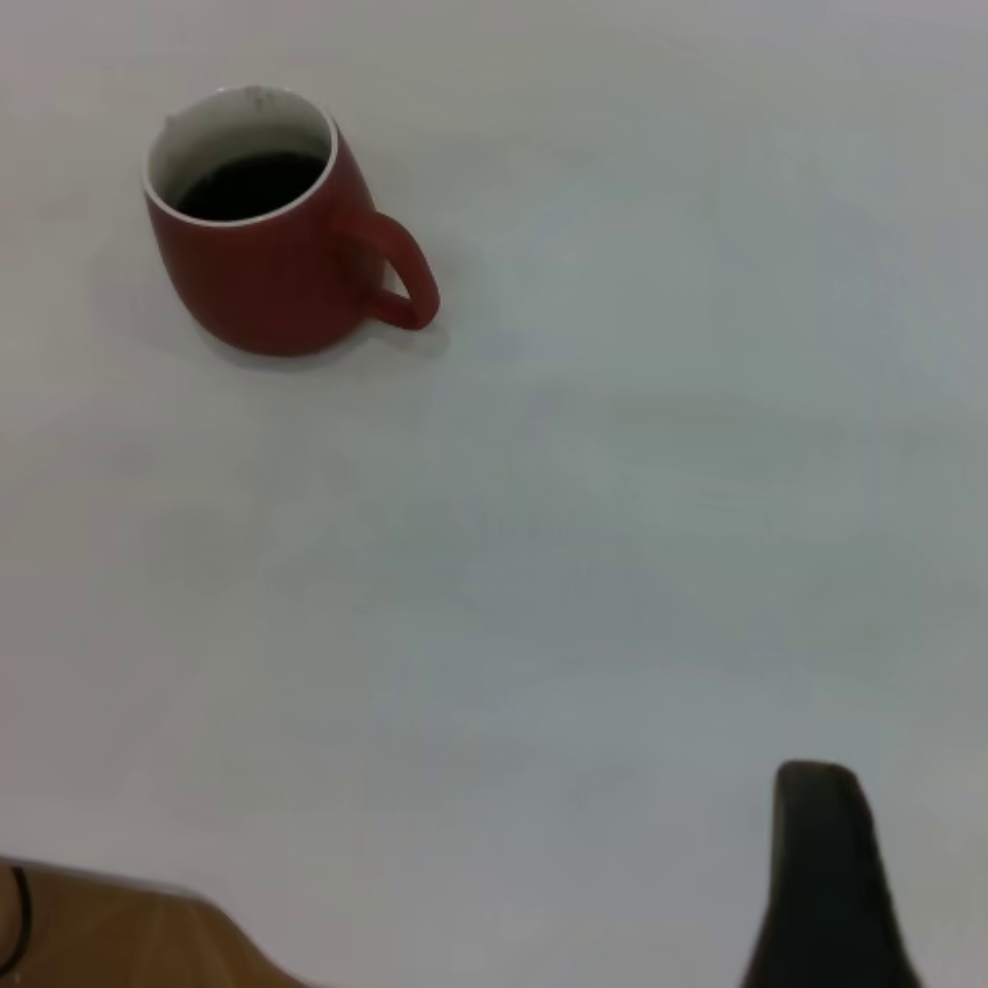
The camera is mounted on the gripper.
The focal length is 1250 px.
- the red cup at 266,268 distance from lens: 517 mm
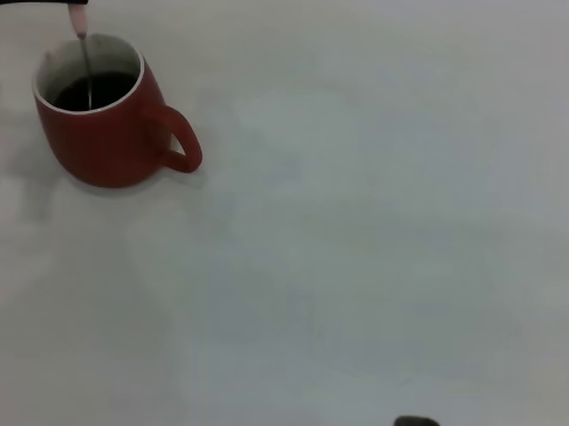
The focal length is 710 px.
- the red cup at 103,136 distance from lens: 516 mm
